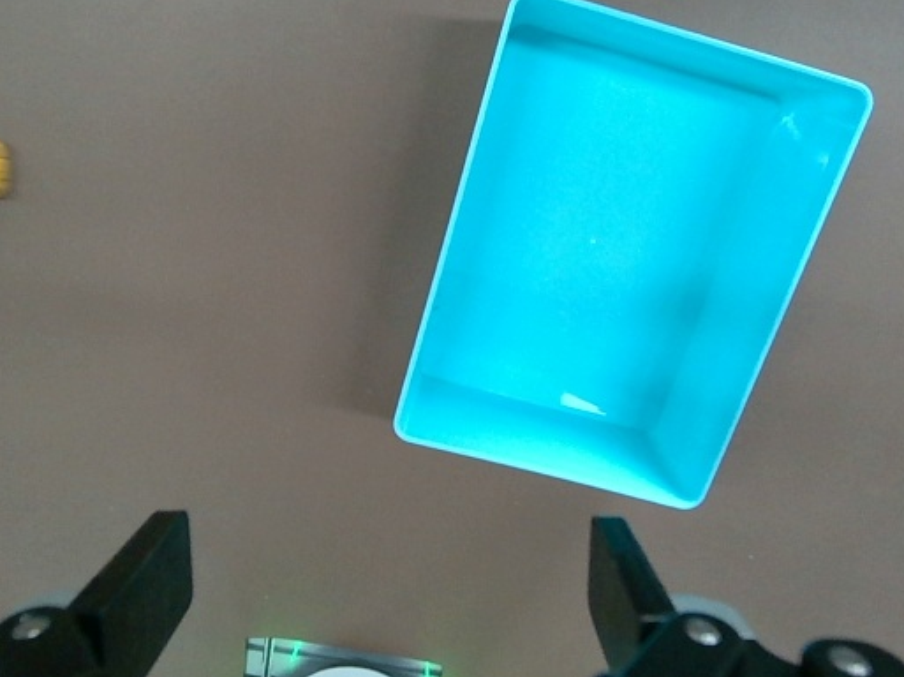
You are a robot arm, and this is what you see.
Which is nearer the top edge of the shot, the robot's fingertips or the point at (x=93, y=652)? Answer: the robot's fingertips
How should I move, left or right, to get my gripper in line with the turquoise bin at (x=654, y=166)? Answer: right
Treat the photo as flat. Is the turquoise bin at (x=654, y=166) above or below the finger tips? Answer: above
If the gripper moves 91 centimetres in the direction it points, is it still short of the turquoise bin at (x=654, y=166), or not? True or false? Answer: false
